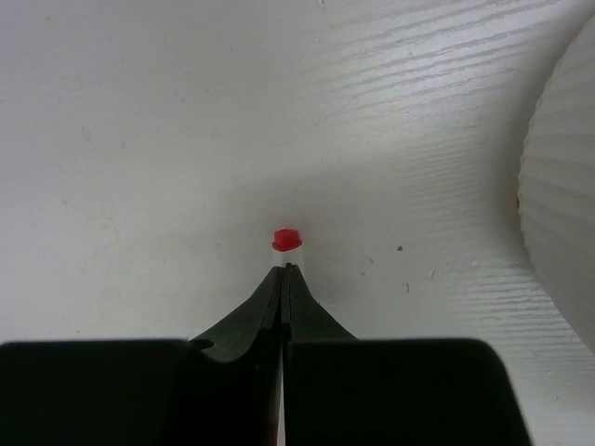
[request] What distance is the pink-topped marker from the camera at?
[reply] 15.6 cm
